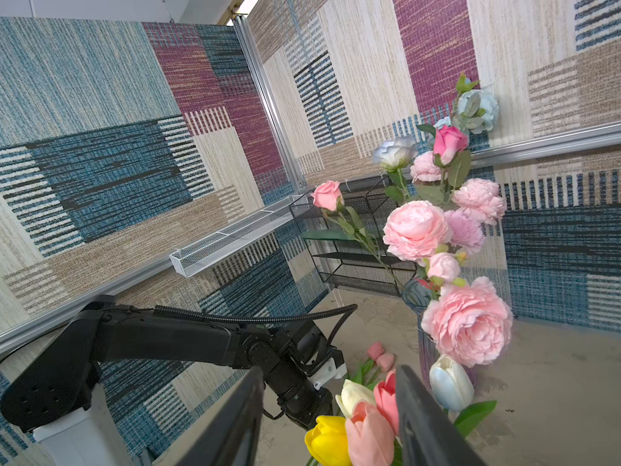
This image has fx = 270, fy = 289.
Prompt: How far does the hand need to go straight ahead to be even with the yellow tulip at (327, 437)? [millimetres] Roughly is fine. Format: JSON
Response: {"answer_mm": 60}

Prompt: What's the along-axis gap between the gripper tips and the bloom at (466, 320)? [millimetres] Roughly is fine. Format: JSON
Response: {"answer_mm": 110}

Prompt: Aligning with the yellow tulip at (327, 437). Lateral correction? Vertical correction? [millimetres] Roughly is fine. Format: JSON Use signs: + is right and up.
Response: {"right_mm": -3, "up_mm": -142}

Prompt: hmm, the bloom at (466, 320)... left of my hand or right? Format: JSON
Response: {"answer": "right"}

